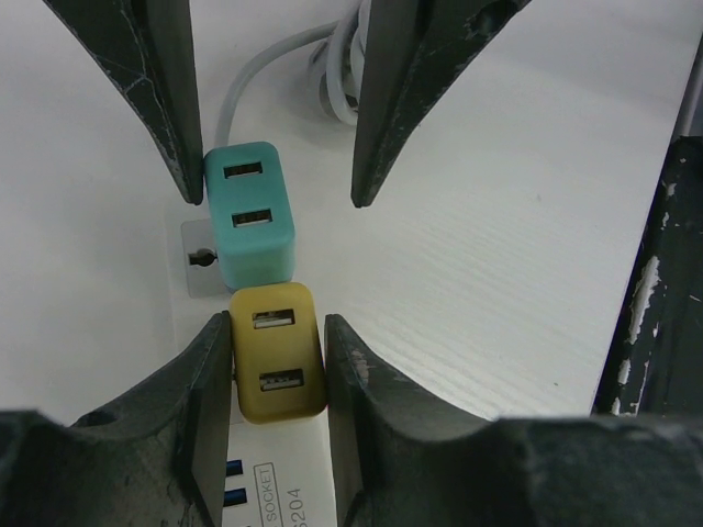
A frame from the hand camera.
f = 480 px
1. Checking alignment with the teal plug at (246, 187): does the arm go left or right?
Left.
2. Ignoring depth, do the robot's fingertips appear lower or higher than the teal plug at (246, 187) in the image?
Lower.
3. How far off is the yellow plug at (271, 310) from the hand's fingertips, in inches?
0.6 in.
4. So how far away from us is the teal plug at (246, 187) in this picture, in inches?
6.0 in.
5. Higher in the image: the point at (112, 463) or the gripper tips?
The gripper tips.
